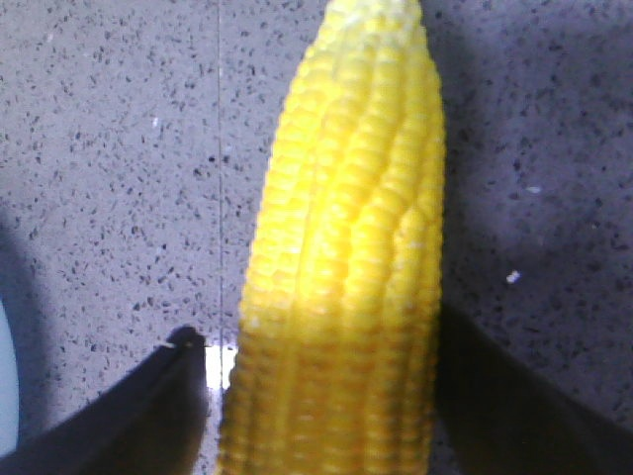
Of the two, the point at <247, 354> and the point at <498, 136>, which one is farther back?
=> The point at <498, 136>.
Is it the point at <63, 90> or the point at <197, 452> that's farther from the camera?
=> The point at <63, 90>.
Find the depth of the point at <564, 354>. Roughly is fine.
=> 13 cm.
